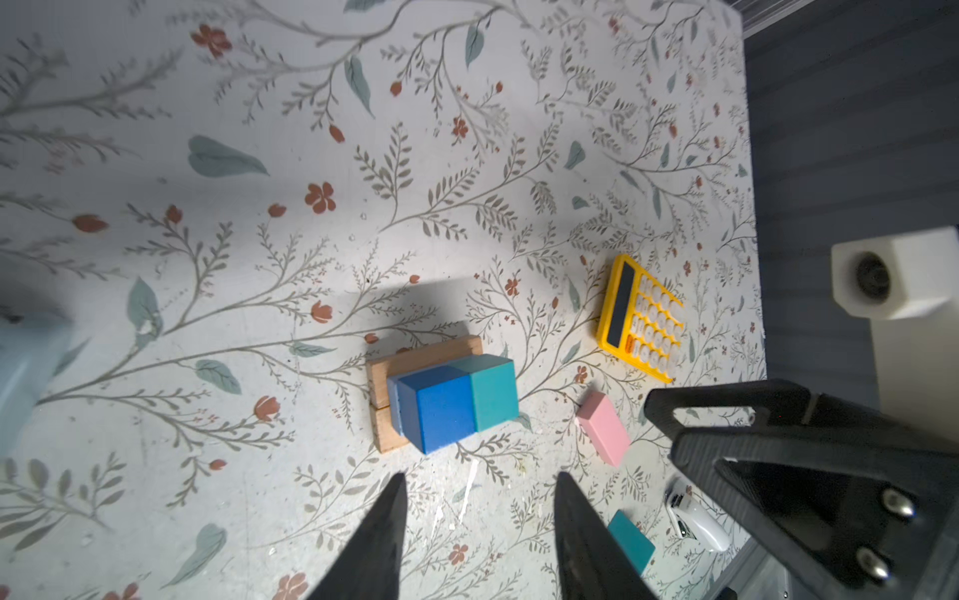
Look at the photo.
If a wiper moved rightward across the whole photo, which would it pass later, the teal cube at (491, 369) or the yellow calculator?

The yellow calculator

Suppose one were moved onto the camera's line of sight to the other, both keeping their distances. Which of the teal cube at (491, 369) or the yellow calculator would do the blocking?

The teal cube

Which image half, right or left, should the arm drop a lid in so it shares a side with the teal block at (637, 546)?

Right

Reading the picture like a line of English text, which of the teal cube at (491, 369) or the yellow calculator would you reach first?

The teal cube

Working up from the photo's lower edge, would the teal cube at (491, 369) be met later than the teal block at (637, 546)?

Yes

